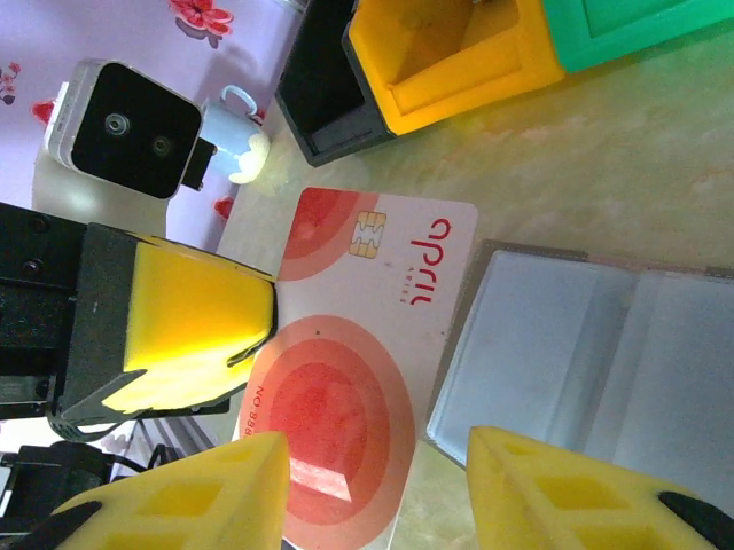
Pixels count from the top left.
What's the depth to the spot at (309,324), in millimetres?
113 mm.
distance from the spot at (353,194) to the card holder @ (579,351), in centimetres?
Roughly 10.8 cm.
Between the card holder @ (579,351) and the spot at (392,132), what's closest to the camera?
The card holder @ (579,351) sits closer.
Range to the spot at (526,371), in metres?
0.179 m, roughly.
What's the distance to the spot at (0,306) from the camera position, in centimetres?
Roughly 13.5 cm.
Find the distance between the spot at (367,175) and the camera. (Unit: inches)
Maybe 14.2 in.
